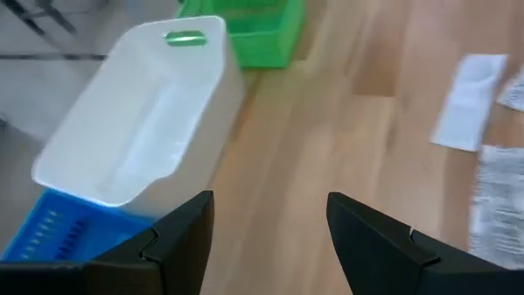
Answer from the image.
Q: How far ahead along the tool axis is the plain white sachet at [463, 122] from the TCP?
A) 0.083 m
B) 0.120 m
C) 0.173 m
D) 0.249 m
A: B)
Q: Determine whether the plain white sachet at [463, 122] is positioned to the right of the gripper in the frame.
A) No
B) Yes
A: B)
